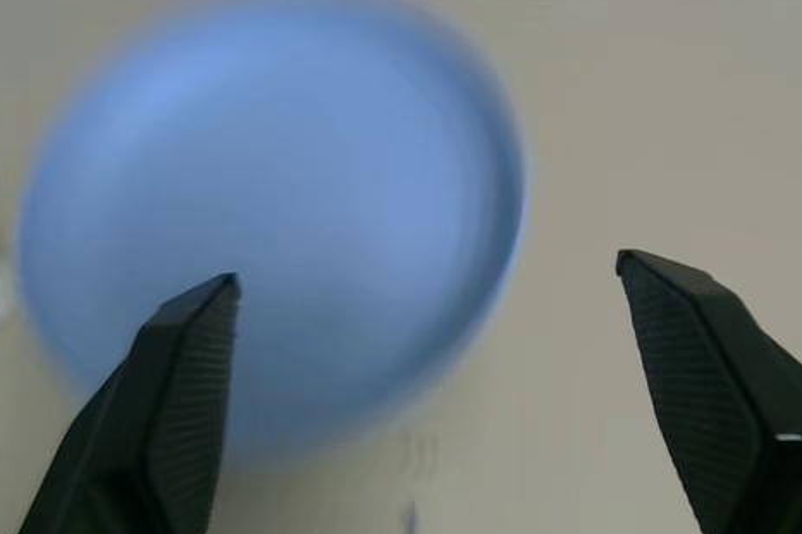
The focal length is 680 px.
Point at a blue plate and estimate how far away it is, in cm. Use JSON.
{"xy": [312, 142], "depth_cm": 28.9}
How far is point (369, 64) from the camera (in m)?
0.296
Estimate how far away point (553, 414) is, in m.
0.249
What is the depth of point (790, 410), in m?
0.075
